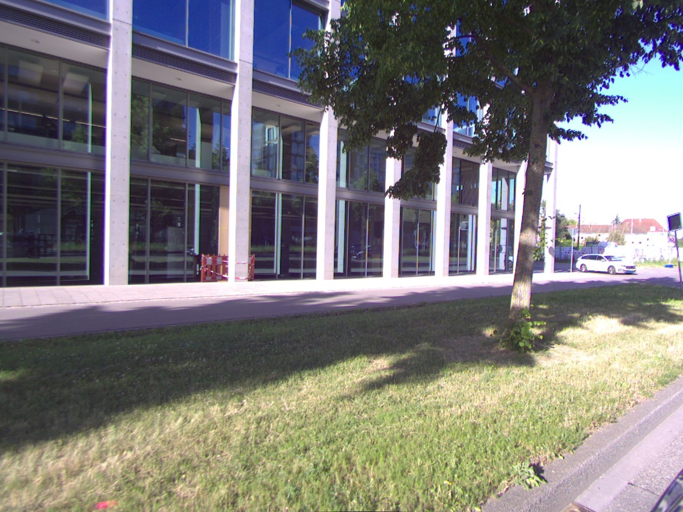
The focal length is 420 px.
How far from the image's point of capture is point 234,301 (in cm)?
1028

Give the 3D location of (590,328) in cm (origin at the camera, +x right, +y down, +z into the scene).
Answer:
(448, 126, 741)

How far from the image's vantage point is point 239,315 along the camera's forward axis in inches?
340

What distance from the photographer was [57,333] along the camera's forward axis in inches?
261

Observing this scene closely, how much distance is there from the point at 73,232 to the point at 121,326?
7.97 m

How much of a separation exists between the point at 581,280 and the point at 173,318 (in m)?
20.3

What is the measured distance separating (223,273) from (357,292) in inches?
209

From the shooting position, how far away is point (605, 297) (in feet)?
39.5

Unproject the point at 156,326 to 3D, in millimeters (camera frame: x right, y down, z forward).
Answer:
(-3126, 1151, 7380)

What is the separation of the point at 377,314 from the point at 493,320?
2.31m

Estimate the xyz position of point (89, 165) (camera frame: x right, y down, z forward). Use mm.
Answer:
(-7835, -2728, 13630)

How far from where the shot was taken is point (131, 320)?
306 inches

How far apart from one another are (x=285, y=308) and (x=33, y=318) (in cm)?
454

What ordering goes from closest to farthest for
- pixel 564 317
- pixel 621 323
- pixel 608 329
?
pixel 608 329
pixel 621 323
pixel 564 317

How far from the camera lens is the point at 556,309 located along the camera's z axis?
31.0ft

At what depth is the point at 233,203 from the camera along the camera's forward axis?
14778 mm

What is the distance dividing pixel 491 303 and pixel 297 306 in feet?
15.8

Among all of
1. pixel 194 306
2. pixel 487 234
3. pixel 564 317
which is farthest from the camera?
pixel 487 234

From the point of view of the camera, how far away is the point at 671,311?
374 inches

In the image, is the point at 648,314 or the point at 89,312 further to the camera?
the point at 648,314

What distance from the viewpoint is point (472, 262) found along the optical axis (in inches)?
1035

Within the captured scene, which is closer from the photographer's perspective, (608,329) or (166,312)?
(608,329)

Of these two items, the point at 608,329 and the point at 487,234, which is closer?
the point at 608,329
